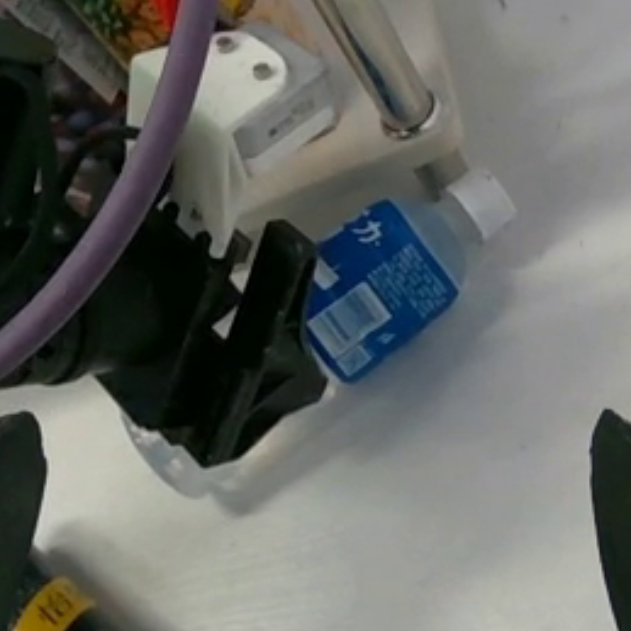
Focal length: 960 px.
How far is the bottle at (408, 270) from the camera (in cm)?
43.8
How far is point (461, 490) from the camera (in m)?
0.429
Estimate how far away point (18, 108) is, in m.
0.264
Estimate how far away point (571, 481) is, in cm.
40.9
